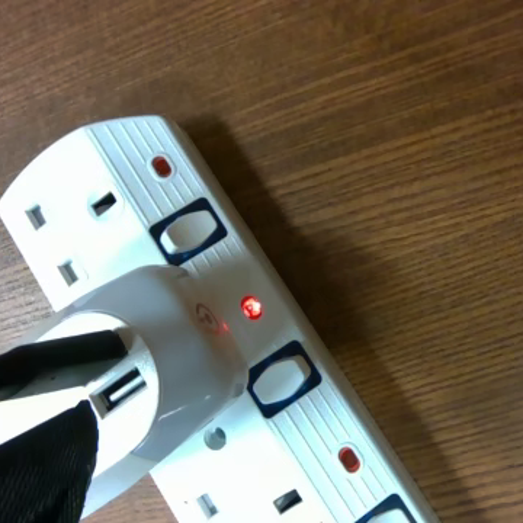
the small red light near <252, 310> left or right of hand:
Left
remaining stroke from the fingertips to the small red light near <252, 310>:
56 mm
